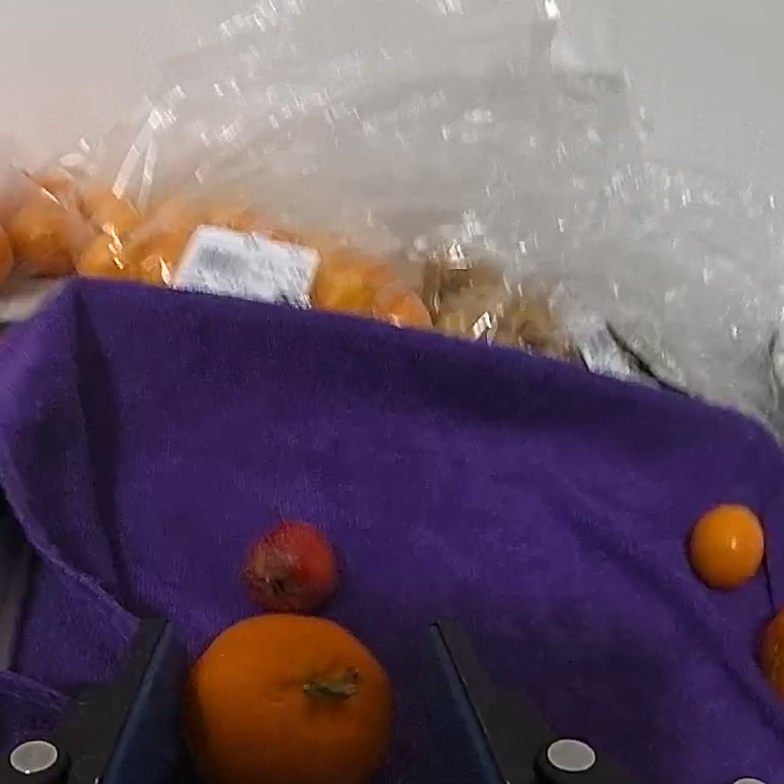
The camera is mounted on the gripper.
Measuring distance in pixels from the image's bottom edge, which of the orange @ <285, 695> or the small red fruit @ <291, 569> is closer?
the orange
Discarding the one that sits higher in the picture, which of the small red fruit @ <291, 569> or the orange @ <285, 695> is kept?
the orange
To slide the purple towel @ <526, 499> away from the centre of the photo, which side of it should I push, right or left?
left
